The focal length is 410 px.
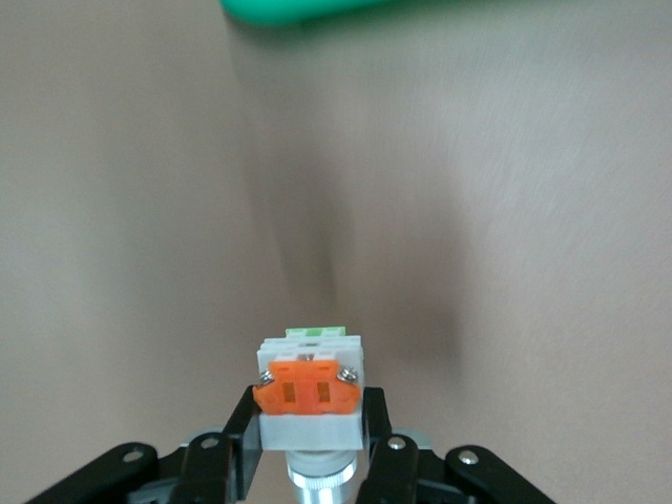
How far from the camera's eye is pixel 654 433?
0.194 meters

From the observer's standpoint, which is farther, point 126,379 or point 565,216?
point 126,379

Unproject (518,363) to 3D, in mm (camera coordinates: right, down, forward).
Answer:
(91, 54, 205)

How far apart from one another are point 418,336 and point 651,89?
0.153 metres

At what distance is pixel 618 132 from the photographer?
0.180 meters

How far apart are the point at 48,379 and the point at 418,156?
0.945 ft

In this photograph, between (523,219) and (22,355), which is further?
(22,355)

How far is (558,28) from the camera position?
0.180 m

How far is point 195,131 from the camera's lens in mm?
228

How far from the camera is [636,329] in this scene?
190 mm

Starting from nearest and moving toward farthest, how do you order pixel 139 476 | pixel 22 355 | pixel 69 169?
pixel 139 476
pixel 69 169
pixel 22 355

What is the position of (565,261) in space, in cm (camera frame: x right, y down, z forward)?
(10.8, 0.3, 19.3)

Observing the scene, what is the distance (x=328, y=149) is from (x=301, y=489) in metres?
0.154

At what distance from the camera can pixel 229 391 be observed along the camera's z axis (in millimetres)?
247

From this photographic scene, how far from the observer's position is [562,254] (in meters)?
0.193

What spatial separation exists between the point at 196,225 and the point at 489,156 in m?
0.163

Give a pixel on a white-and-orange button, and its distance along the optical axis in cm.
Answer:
(310, 393), 13.1 cm

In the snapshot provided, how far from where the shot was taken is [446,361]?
213 millimetres
